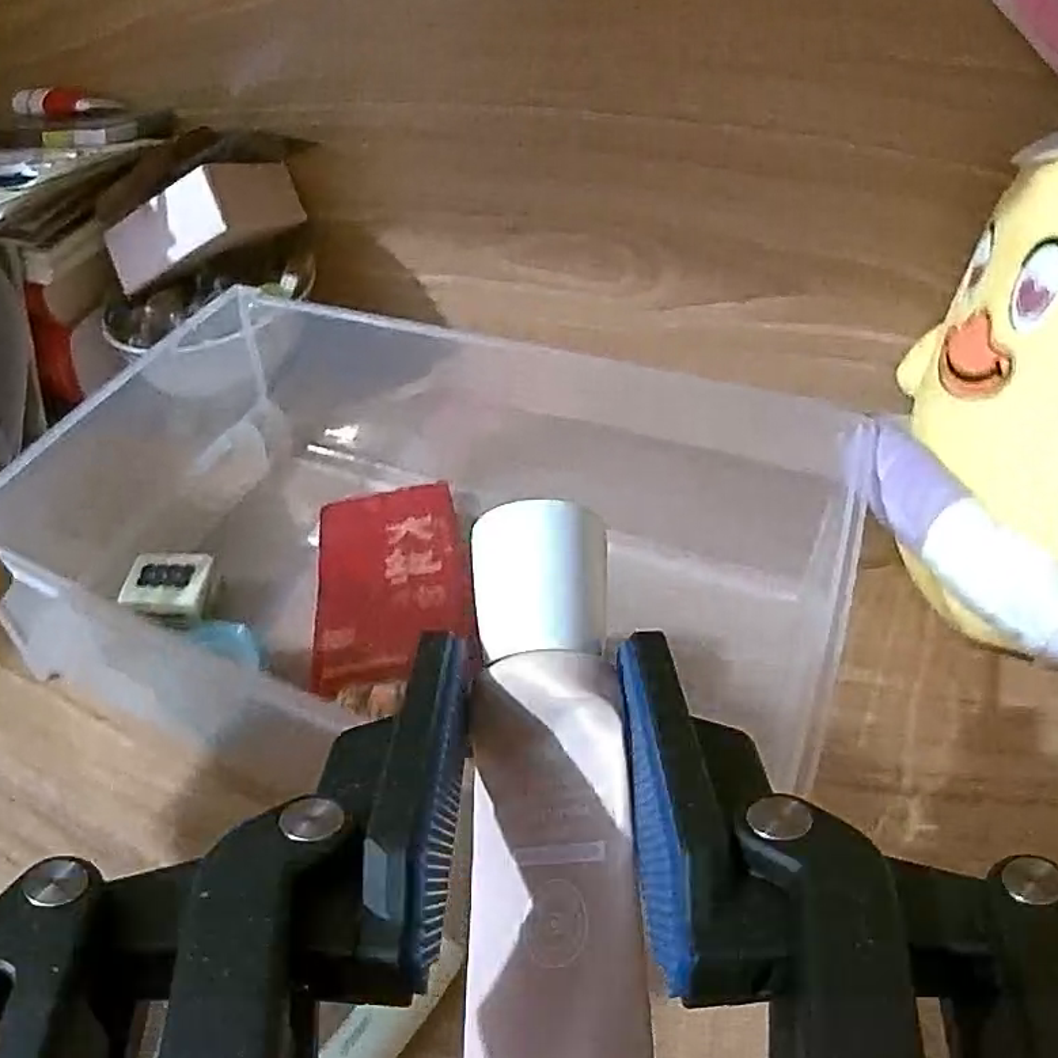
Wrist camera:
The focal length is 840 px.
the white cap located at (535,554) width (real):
2.0cm.
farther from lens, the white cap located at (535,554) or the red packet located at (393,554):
The red packet.
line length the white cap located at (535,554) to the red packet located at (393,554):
18.9cm.
